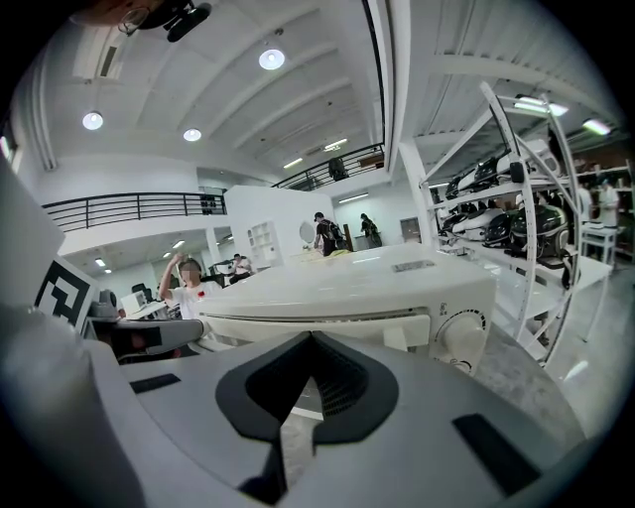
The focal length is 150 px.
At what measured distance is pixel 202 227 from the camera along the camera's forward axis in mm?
3963

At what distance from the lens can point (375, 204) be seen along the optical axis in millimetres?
4824

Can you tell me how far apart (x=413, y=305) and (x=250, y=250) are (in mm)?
4837

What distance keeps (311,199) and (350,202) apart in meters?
1.99

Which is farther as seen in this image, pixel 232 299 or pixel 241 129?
pixel 241 129

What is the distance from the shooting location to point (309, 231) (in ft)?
12.74

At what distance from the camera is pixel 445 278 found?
0.11 meters

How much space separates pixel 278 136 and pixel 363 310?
264.85 inches

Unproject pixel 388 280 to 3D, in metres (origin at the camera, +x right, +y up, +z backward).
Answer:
(0.078, -0.026, -0.146)

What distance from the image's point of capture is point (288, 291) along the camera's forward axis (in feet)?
0.61

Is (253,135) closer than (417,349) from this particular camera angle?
No

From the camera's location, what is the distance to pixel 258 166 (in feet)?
19.21

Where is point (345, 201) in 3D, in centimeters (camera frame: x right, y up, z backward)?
(114.9, 198.2, -521.6)

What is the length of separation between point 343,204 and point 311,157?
245.7cm

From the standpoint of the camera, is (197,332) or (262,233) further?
(262,233)

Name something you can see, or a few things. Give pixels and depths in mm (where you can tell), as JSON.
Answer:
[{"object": "dial knob", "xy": [462, 326]}, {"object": "long handle", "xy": [372, 330], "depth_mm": 123}]

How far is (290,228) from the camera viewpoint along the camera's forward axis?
402.5 centimetres

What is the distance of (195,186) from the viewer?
3925mm
